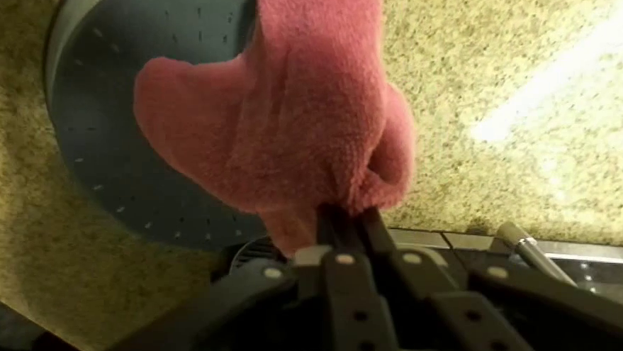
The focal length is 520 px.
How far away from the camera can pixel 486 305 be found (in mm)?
105

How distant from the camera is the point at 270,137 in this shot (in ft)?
0.536

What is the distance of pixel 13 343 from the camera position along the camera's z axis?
730 mm

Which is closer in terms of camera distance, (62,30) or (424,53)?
(62,30)

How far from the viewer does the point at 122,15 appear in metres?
0.326

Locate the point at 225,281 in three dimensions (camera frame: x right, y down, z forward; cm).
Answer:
(-2.0, 2.4, 11.6)

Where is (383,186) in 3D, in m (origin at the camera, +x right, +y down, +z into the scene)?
(0.022, 0.003, 0.162)

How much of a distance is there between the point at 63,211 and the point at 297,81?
0.384 metres

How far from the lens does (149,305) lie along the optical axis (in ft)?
1.715

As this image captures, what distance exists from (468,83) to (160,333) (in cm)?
43.2

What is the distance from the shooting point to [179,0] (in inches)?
12.95

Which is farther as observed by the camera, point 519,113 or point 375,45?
point 519,113

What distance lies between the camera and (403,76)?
0.467 metres

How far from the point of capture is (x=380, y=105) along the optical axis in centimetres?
15.3

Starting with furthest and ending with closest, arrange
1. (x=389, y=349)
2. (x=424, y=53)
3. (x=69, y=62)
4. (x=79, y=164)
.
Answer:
(x=424, y=53) > (x=79, y=164) > (x=69, y=62) > (x=389, y=349)

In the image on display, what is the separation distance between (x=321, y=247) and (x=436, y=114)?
1.212ft

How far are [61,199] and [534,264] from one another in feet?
1.348

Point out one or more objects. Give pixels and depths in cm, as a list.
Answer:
- cloth (308, 104): 15.7 cm
